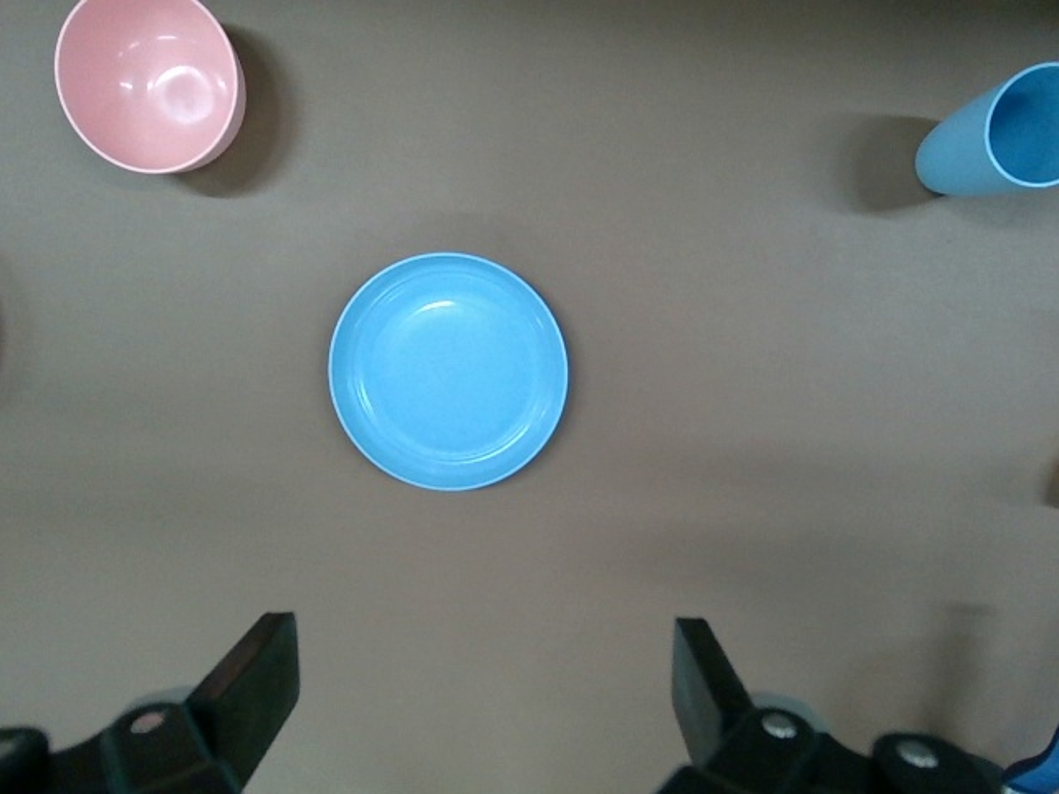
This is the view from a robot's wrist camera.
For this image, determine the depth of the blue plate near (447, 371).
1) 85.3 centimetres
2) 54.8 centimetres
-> 2) 54.8 centimetres
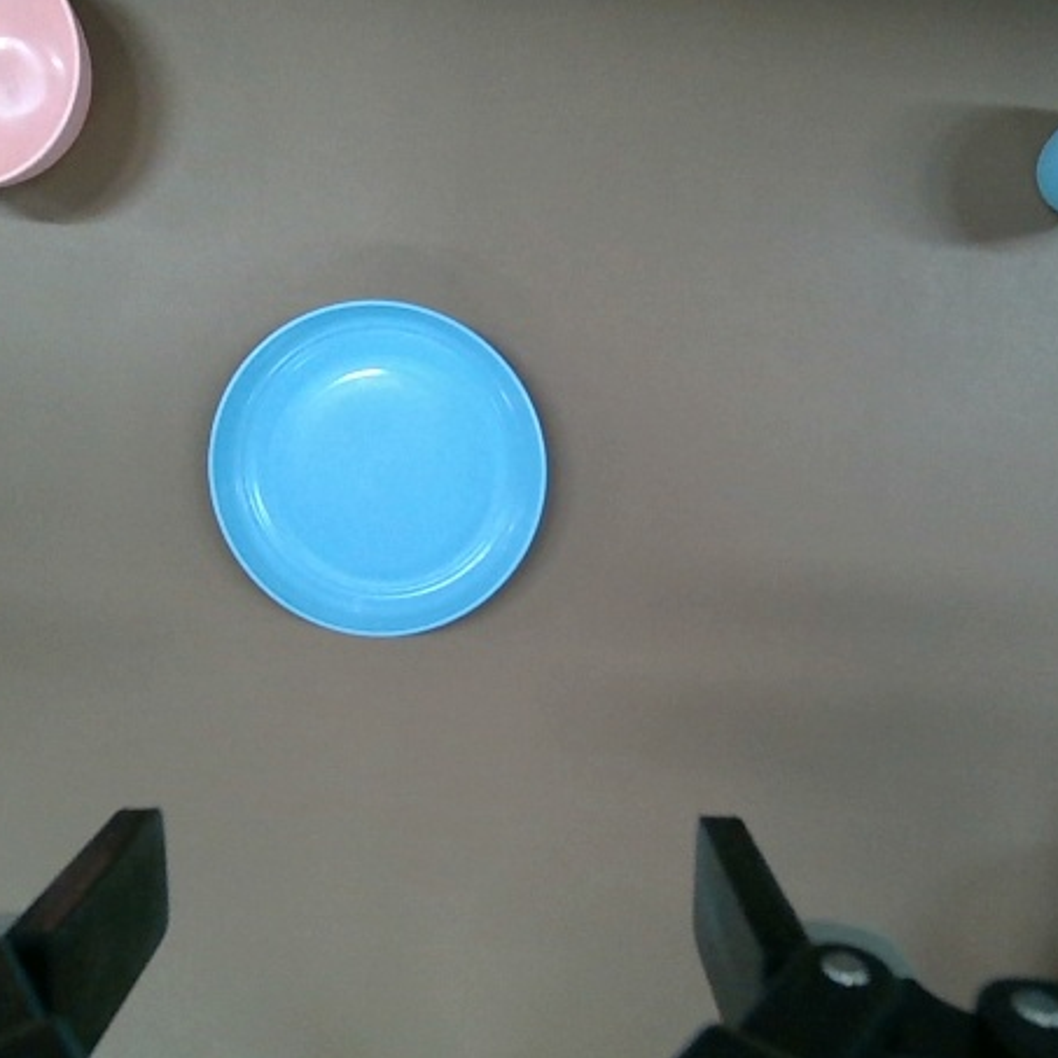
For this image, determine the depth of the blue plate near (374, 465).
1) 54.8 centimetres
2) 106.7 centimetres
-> 1) 54.8 centimetres
